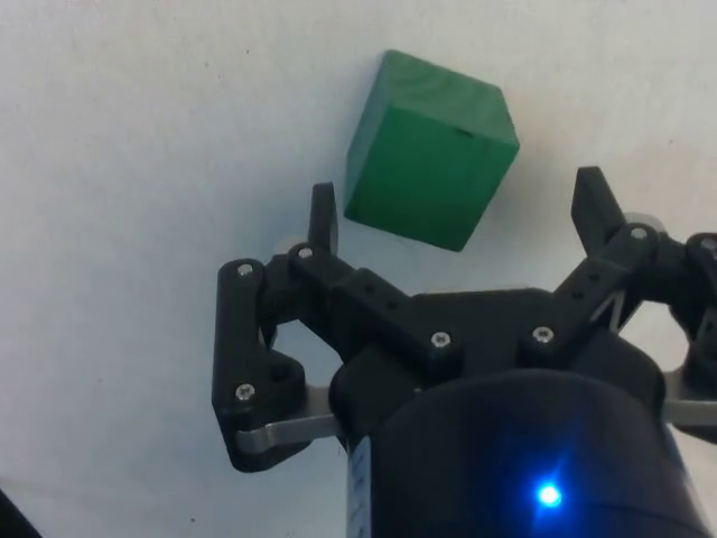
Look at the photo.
Input: How much extra depth does the spot at pixel (495, 37) have over the spot at pixel (303, 408)? [cm]
Output: about 10.8 cm
Input: For this photo, is the cube @ (430, 150) or the spot at pixel (104, 146) closer to the camera?
Output: the cube @ (430, 150)
Input: What is the depth value of the spot at pixel (465, 213)? [cm]
Output: about 24.7 cm
Input: Taking depth into account, what's the distance between the spot at pixel (465, 213) and the cube @ (430, 150)? [cm]
Output: about 2.9 cm
Input: What depth would a depth sensor at the camera report for the spot at pixel (131, 405)? [cm]
Output: about 40.5 cm
